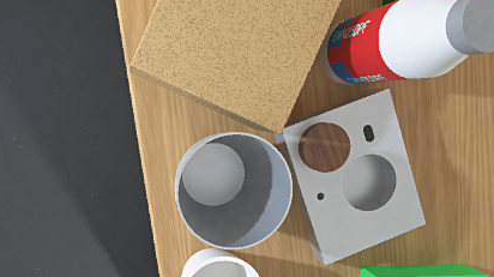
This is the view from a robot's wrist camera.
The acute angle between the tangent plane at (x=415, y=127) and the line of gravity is 90°.
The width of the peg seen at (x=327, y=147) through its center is 1.5 in.
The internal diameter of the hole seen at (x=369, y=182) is 1.8 in.
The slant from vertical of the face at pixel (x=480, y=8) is 90°.
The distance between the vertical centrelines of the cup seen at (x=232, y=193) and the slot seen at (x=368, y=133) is 4.8 in.
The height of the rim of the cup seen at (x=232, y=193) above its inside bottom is 3.0 in.
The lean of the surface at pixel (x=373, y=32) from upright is 0°.
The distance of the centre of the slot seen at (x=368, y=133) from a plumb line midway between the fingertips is 6.5 in.
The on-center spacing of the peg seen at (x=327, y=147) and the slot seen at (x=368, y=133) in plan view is 1.5 in.
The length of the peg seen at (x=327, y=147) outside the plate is 0.4 in.
